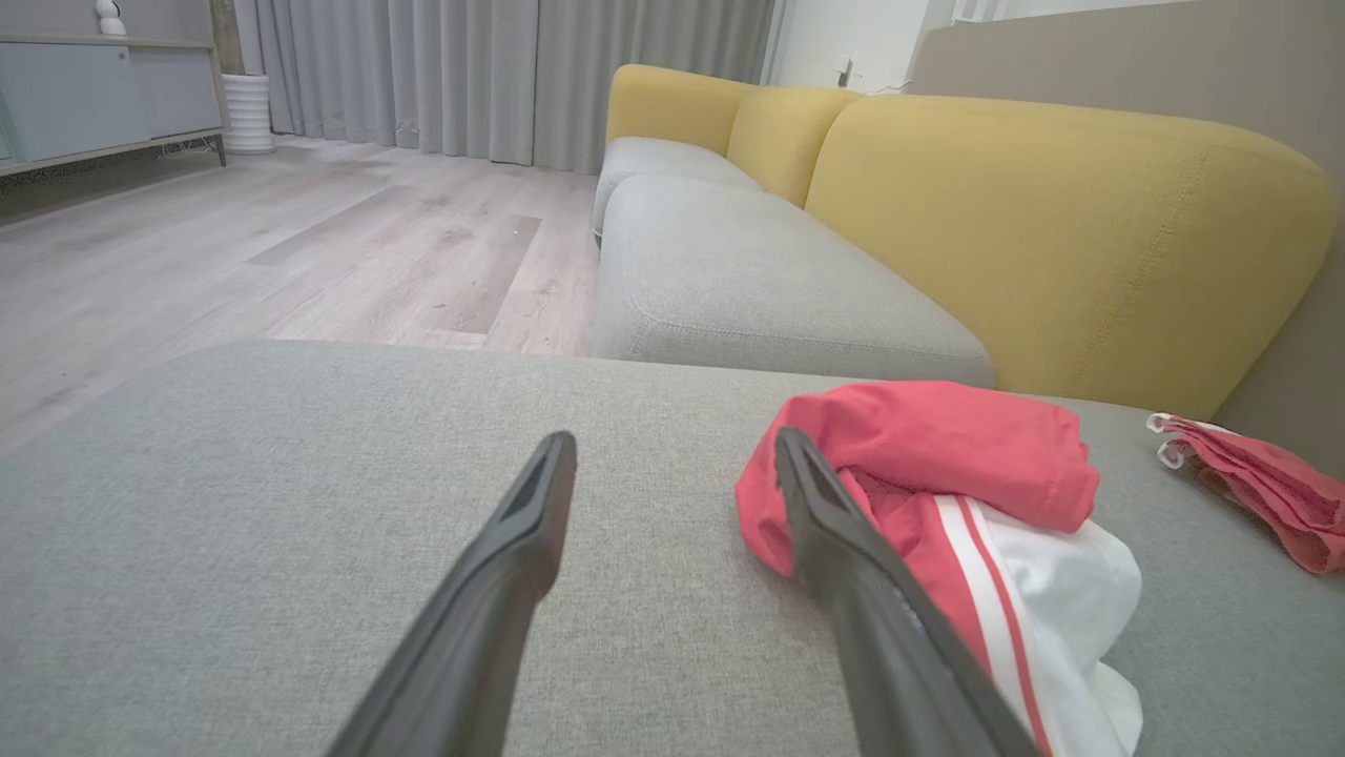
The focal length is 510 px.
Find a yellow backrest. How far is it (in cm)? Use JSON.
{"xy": [1114, 234], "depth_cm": 62.9}
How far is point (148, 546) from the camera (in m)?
0.223
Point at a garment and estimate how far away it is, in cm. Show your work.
Position in the image: (959, 458)
Edge pixels: (789, 399), (1122, 627)
Apparent span = sqrt((1122 - 789)^2 + (627 - 399)^2) = 404 px
Physical span ≈ 17.3 cm
Depth = focal length * physical span / apparent span = 510 * 17.3 / 404 = 21.8 cm
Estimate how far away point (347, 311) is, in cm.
124.4
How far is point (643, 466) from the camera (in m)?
0.315
